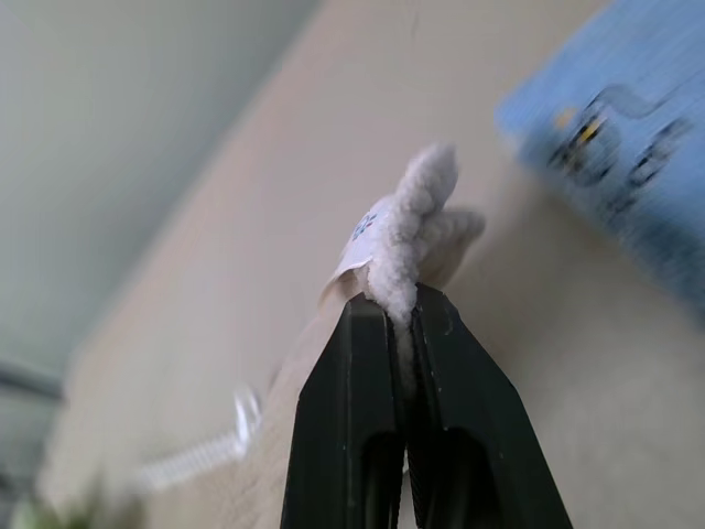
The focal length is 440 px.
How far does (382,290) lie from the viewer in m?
0.082

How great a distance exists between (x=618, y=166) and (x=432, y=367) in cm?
11.2

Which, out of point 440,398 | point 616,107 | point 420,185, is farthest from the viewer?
point 616,107

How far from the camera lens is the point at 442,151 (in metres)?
0.098

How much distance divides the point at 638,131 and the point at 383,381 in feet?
0.406

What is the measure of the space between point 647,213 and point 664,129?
0.082ft

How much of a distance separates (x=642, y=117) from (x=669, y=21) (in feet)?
0.107

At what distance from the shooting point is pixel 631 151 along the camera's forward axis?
134 mm

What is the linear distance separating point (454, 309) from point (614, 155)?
0.100 m

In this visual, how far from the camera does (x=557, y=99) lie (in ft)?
0.531

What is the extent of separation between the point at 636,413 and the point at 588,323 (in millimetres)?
35

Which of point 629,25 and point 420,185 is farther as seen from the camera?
point 629,25

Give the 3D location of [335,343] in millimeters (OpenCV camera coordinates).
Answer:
(-2, 13, 72)

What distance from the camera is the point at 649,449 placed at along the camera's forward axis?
0.139m

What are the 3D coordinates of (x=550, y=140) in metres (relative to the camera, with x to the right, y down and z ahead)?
(0.077, -0.046, 0.163)

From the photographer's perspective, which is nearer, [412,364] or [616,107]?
[412,364]

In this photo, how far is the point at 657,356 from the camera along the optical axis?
0.146 m

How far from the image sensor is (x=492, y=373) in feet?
0.219

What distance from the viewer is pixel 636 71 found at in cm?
13.9

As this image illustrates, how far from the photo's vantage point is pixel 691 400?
5.34 inches

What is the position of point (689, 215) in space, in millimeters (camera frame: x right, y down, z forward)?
(93, -13, 117)

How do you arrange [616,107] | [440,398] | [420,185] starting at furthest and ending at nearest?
[616,107] > [420,185] > [440,398]

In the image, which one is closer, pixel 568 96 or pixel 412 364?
pixel 412 364
